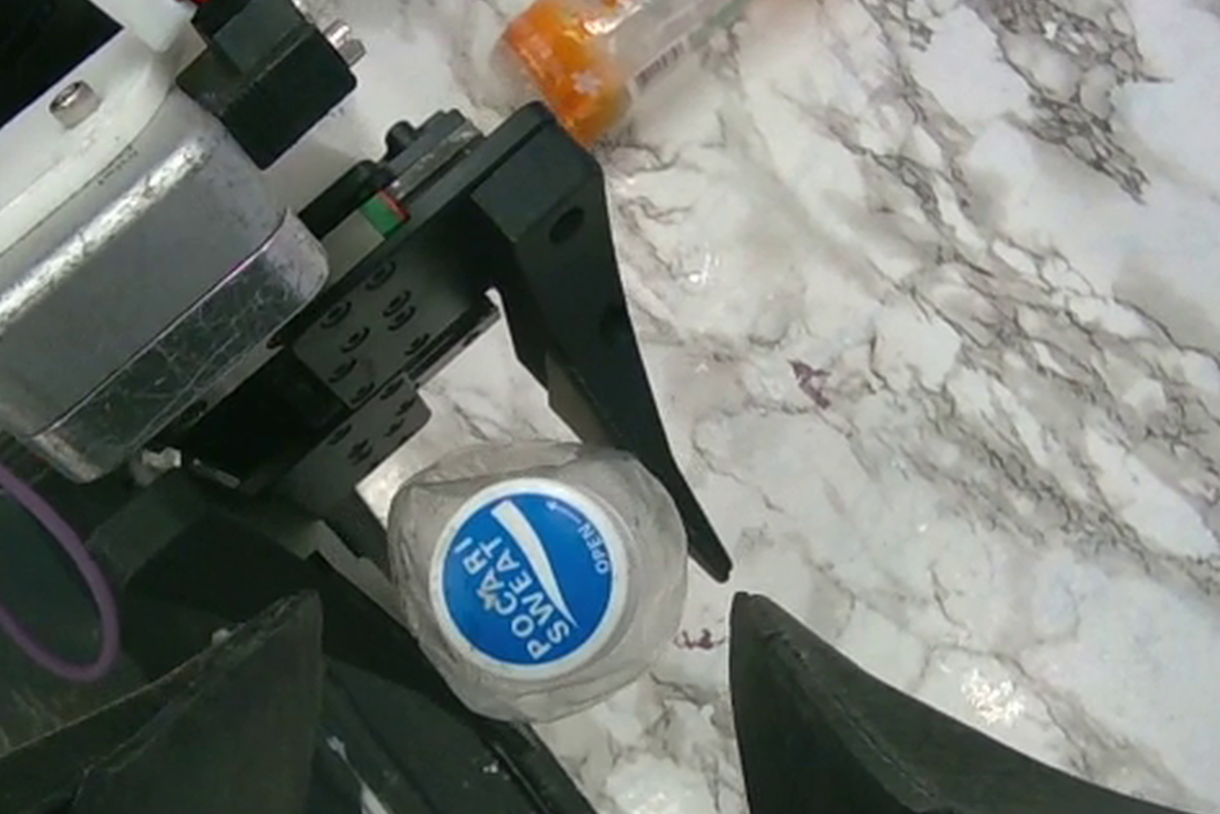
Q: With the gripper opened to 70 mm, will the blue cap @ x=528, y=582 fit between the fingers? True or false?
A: true
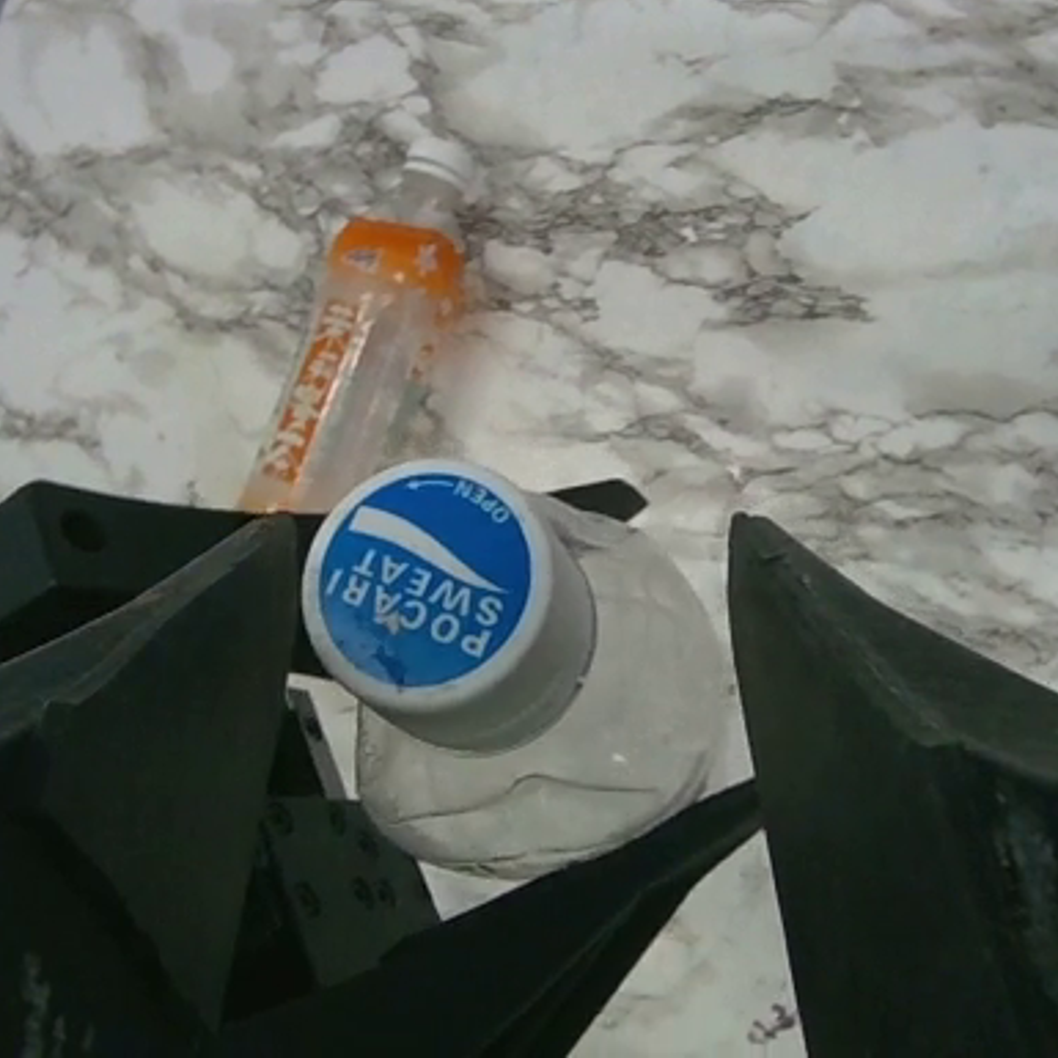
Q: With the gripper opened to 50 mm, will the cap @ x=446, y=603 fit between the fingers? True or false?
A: true
